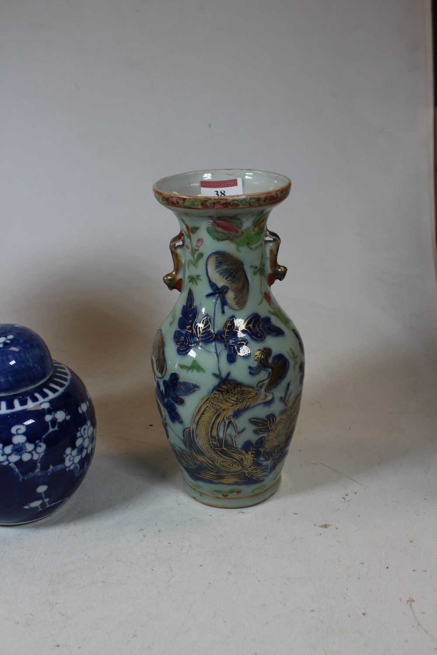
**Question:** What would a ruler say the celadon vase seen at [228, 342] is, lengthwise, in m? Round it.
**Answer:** Probably 0.26m.

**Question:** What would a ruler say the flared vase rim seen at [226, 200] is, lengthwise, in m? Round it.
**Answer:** Probably 0.10m.

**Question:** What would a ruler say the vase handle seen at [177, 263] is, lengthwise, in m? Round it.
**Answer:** Probably 0.05m.

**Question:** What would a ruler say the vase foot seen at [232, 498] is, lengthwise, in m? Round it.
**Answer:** Probably 0.07m.

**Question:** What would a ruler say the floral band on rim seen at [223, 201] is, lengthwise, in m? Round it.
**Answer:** Probably 0.09m.

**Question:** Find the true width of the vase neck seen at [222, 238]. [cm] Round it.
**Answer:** roughly 6cm

